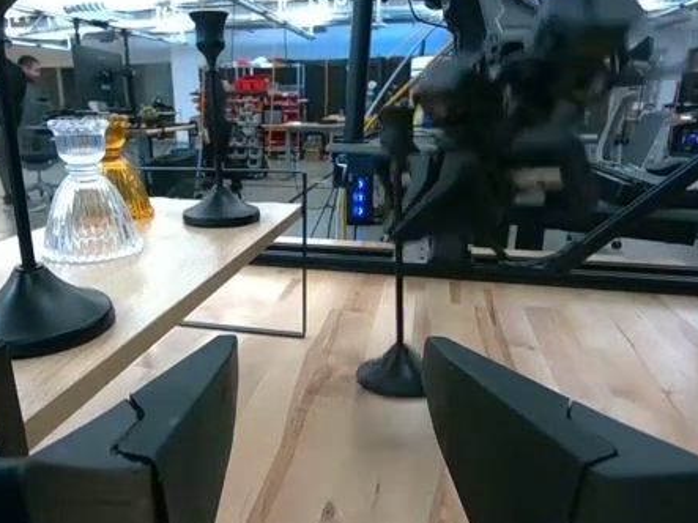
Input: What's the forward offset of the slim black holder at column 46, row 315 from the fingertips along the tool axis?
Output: 12.2 cm
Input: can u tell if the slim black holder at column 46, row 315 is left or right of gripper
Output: Left
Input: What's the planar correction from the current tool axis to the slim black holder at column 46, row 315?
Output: 12.4 cm to the left / 4.8 cm down
